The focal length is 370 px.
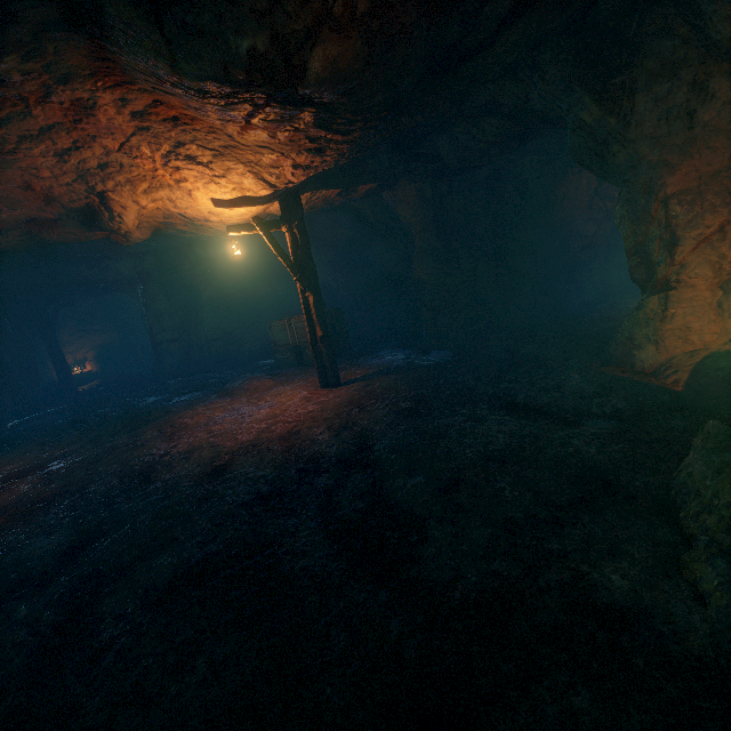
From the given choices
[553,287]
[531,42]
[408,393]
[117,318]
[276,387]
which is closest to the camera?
[531,42]

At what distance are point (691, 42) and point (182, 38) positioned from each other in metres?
6.05

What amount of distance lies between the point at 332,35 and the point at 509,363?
6.97 meters

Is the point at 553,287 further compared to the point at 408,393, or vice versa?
the point at 553,287

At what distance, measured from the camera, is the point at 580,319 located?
10852 millimetres

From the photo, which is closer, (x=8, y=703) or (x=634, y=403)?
(x=8, y=703)

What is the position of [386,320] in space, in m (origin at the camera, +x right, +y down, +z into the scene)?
(0.84, -1.79, 14.48)

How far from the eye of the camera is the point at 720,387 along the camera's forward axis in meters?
4.90

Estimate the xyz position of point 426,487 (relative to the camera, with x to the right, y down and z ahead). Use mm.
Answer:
(699, 1391, 4180)

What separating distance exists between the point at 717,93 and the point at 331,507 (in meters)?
7.18

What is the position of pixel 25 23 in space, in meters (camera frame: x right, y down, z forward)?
(-3.02, -3.04, 3.25)

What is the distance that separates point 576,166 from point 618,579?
1160 cm

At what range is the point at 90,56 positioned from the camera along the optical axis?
3932 millimetres

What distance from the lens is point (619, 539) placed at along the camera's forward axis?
3.03 m

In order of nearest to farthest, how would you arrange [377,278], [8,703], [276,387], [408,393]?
1. [8,703]
2. [408,393]
3. [276,387]
4. [377,278]

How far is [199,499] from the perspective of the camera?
494cm

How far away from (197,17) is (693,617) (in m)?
5.65

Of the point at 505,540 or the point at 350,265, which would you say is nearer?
the point at 505,540

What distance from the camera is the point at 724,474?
290 centimetres

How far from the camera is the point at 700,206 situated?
5113mm

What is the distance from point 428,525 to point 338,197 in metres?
8.81

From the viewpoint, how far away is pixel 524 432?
16.2 feet

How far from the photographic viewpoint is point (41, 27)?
11.0 feet
